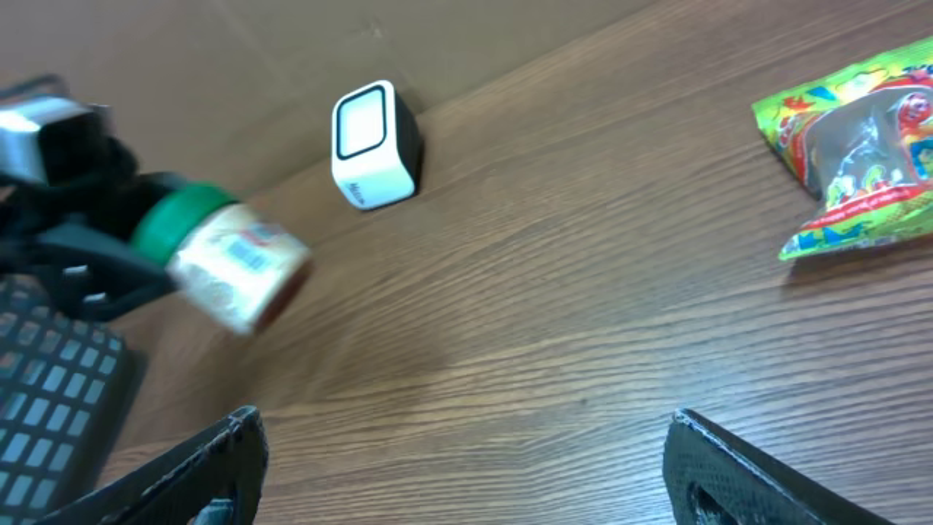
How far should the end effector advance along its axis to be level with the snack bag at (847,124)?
22.0 centimetres
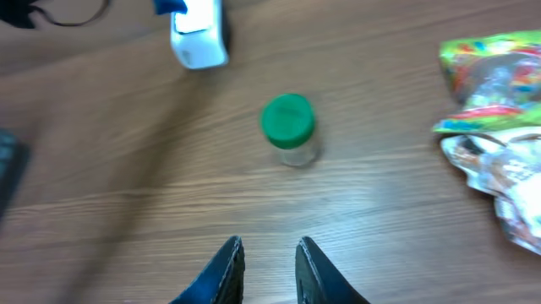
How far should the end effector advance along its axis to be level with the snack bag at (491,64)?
24.6 centimetres
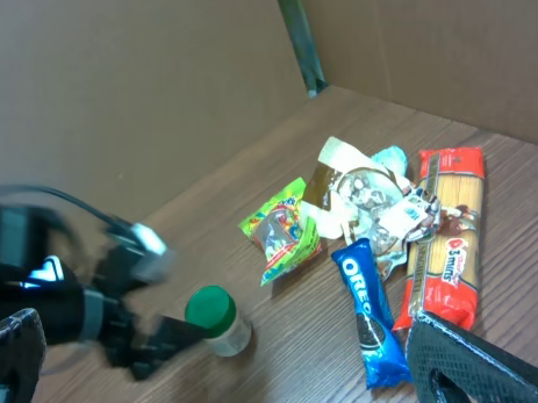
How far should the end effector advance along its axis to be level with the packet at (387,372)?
21.3 centimetres
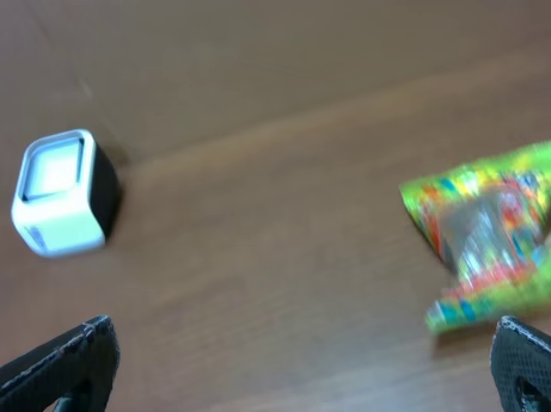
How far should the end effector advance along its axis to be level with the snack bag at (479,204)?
19.0 centimetres
